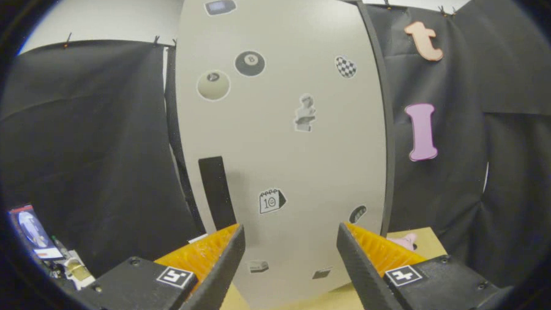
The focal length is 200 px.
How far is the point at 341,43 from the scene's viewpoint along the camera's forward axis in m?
0.298

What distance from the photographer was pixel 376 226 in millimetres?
392

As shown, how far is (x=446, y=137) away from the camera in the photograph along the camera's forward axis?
72.8cm

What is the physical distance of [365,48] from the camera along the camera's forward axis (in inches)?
12.40

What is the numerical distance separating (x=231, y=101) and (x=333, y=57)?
0.644 ft

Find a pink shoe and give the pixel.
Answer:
[403, 241]

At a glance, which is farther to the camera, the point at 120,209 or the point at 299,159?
the point at 120,209

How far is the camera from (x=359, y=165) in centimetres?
34.2

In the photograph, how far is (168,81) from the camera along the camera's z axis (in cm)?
108.2

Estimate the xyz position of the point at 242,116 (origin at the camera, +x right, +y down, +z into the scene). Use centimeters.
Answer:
(-4.5, -5.8, 26.1)

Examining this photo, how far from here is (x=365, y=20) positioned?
1.008 feet

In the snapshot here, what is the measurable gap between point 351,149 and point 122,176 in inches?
43.65

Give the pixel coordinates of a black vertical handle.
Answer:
[217,191]

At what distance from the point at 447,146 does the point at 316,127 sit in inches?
35.84

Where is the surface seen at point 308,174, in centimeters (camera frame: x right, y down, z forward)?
(5.2, 3.5, 30.8)

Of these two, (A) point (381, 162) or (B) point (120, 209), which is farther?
(B) point (120, 209)

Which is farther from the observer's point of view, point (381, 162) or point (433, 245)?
point (433, 245)

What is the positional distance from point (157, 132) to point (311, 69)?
106.0 centimetres

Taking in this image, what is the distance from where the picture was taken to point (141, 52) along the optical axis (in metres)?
0.889
